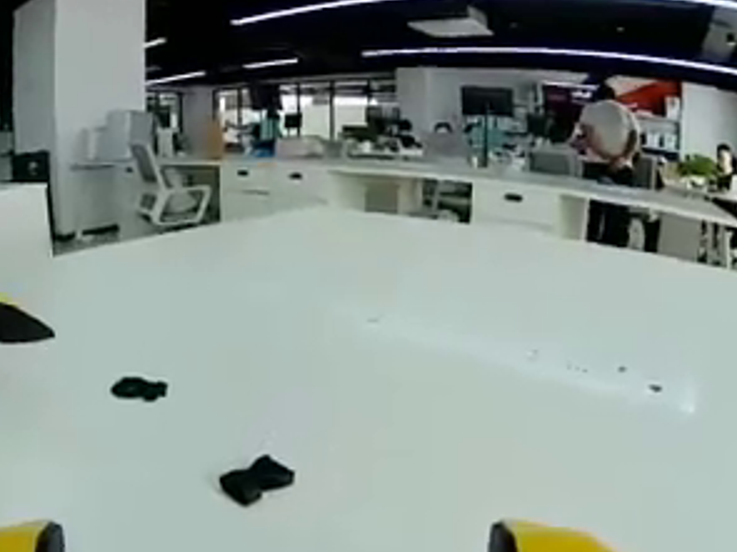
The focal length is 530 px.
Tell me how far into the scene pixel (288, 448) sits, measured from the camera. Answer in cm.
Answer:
24.6 cm
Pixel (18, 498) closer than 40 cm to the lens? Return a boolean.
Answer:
true
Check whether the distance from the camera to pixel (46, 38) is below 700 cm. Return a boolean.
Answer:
true
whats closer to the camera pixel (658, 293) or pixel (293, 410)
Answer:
pixel (293, 410)
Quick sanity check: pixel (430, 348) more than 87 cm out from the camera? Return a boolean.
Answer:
false
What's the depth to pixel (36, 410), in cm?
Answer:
25.2 cm
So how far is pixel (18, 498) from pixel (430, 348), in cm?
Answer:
28.3 cm
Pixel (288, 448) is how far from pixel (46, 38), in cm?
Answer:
499.1 cm
